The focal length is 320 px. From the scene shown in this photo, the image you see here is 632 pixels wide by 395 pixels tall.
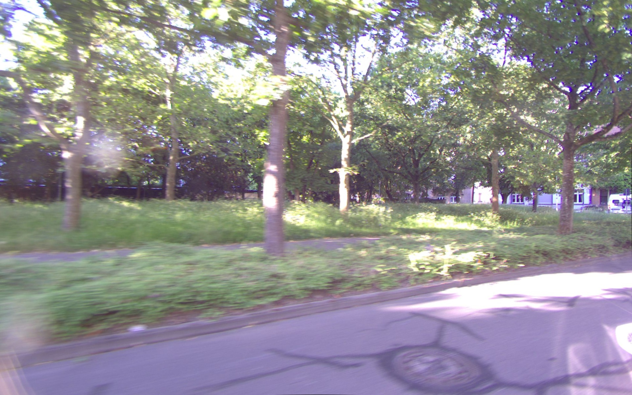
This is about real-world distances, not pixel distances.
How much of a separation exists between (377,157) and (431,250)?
66.1 feet

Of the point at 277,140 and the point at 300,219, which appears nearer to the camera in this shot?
the point at 277,140

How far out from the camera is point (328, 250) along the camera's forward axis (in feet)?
24.4

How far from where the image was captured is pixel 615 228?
1155cm

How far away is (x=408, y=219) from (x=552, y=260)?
22.9 feet

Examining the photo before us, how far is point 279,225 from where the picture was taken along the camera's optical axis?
5989 millimetres

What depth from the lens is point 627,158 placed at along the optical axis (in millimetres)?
17978

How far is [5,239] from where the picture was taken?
291 inches

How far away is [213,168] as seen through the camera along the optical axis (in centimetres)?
2486

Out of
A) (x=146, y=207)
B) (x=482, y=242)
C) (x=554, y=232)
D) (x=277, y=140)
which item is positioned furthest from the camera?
(x=146, y=207)

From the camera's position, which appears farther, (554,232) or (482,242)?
(554,232)

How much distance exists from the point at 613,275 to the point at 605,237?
4.80 meters

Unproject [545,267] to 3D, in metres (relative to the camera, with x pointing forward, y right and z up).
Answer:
(8.01, 5.62, -1.61)

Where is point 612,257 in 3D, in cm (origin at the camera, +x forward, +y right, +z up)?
(972, 882, -165)

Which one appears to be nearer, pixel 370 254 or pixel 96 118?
pixel 370 254

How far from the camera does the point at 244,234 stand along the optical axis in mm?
10059

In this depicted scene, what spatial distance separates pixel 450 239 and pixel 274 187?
4.74 m

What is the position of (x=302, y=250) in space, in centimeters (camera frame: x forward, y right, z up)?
(702, -33, -105)

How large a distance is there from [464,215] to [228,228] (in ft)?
47.6

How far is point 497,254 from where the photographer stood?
753 cm

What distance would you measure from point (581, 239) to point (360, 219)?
7.25m

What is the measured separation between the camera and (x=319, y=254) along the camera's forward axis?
21.6 feet

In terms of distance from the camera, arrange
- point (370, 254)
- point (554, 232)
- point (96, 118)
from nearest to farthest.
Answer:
point (370, 254)
point (554, 232)
point (96, 118)
